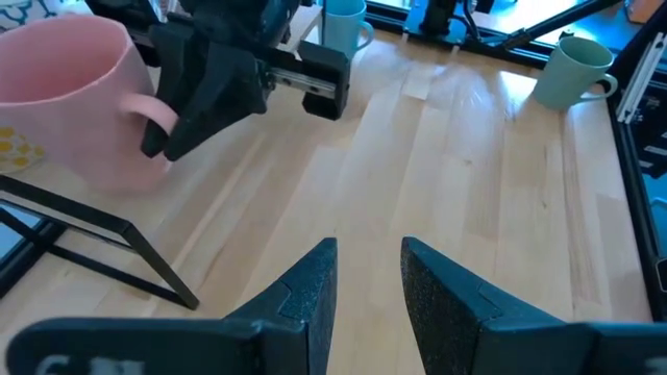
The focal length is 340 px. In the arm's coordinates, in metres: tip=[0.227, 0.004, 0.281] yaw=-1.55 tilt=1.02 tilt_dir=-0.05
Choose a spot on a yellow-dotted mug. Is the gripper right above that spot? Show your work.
Yellow-dotted mug: at (22, 154)
Spot straight below the gripper: below the picture
Offset right in the picture ~ -0.258 m
Offset up in the picture ~ 0.142 m
Picture right, in the arm's axes = (cos(yaw), sin(yaw)) = (cos(-1.55), sin(-1.55)) = (0.021, -1.000)
Picture up, in the arm's axes = (-sin(yaw), cos(yaw)) = (1.000, 0.021)
Move = offset right * picture right + offset up * picture up = -0.258 * (0.021, -1.000) + 0.142 * (1.000, 0.021) = (0.137, 0.261) m
Target = tip + move = (0.227, 0.004) + (0.137, 0.261) = (0.364, 0.265) m
Distance to move = sqrt(0.137**2 + 0.261**2) = 0.295 m
Lined up (within 0.02 m)? 0.295 >= 0.02, so no
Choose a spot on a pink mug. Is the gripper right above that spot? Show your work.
Pink mug: at (77, 92)
Spot straight below the gripper: below the picture
Offset right in the picture ~ -0.143 m
Offset up in the picture ~ 0.095 m
Picture right, in the arm's axes = (cos(yaw), sin(yaw)) = (cos(-1.55), sin(-1.55)) = (0.021, -1.000)
Picture up, in the arm's axes = (-sin(yaw), cos(yaw)) = (1.000, 0.021)
Move = offset right * picture right + offset up * picture up = -0.143 * (0.021, -1.000) + 0.095 * (1.000, 0.021) = (0.092, 0.145) m
Target = tip + move = (0.227, 0.004) + (0.092, 0.145) = (0.319, 0.149) m
Distance to move = sqrt(0.092**2 + 0.145**2) = 0.172 m
Lined up (within 0.02 m)? 0.172 >= 0.02, so no
